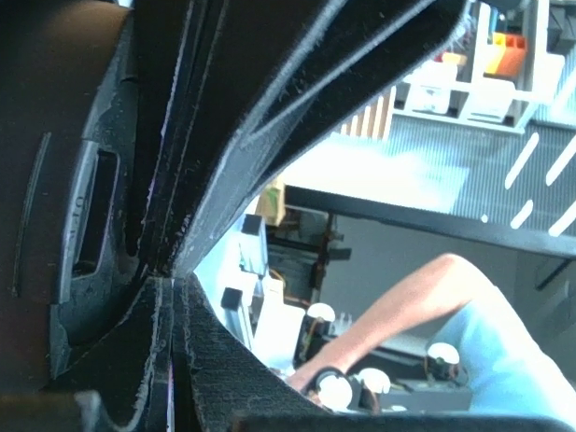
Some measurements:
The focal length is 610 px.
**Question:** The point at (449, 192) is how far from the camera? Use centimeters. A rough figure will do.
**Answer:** 450 cm, roughly.

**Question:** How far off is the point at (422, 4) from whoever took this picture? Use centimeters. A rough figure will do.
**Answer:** About 11 cm from the camera.

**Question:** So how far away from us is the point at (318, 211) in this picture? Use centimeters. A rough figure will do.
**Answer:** The depth is 474 cm.

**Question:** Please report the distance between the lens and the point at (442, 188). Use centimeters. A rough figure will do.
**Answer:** It's about 450 cm away.

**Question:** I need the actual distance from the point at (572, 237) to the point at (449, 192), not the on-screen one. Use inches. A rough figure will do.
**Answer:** That's roughly 31 in.

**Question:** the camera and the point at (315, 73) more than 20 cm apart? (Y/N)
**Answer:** N

